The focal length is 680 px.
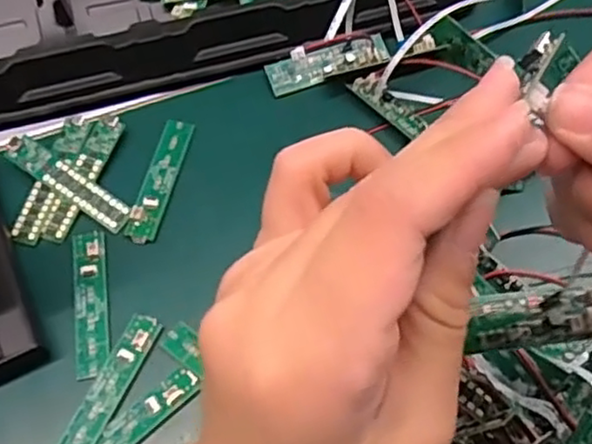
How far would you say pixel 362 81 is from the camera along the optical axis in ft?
1.439

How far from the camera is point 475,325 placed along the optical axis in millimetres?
257

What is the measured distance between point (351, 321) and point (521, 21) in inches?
15.94

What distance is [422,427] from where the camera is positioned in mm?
149

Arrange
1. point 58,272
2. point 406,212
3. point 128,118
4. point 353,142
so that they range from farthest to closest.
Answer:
point 128,118, point 58,272, point 353,142, point 406,212

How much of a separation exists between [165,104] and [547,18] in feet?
0.920

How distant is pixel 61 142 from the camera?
0.421 m

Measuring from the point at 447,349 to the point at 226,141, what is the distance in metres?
0.306

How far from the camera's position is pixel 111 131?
42.7 centimetres

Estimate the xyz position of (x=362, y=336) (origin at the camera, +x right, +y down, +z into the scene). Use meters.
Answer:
(0.013, 0.022, 0.130)

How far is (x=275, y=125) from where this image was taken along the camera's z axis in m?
0.438

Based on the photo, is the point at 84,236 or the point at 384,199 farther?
the point at 84,236

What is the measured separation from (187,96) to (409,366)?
0.330m

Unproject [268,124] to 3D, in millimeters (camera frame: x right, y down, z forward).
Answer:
(-17, -62, 438)

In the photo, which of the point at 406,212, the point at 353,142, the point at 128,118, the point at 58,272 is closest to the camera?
the point at 406,212

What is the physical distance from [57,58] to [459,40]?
257 mm

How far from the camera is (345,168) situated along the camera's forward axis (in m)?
0.173

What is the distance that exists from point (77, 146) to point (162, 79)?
0.223ft

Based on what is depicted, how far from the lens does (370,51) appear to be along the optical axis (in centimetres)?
45.2

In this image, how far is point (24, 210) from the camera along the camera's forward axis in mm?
407

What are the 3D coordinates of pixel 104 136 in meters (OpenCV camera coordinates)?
(-0.117, -0.053, 0.426)

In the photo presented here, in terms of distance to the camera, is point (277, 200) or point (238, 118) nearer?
point (277, 200)
